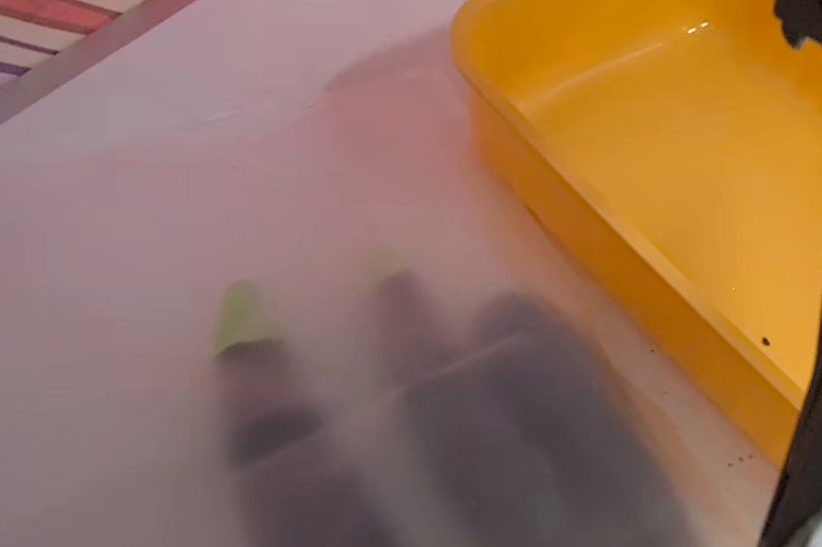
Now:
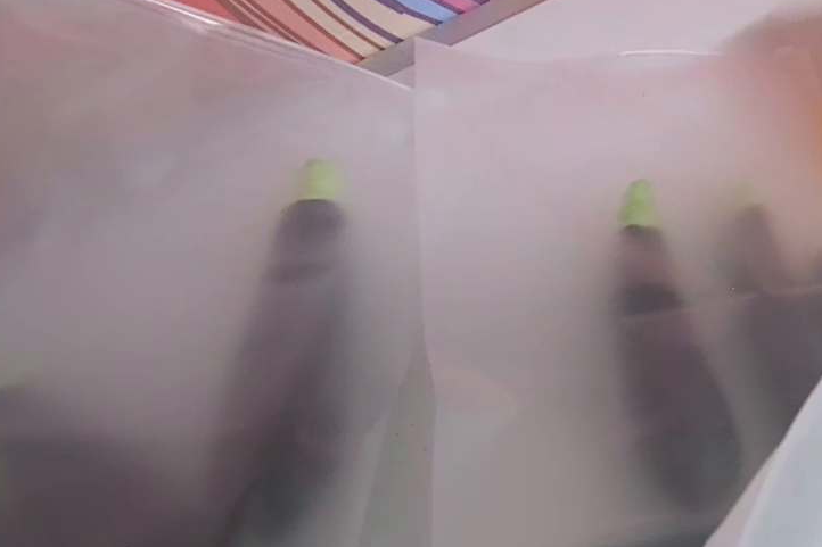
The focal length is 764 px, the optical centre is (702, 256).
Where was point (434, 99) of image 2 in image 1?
out of view
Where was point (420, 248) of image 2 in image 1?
out of view
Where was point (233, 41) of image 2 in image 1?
out of view
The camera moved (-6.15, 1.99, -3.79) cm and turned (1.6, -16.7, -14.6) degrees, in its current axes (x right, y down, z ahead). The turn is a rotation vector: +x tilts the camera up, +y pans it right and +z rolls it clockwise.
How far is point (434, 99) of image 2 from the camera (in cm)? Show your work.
Match in image 1: out of view, so can't triangulate
Estimated depth: about 40.9 cm
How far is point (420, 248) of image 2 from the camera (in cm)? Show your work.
Match in image 1: out of view, so can't triangulate
Estimated depth: about 36.6 cm
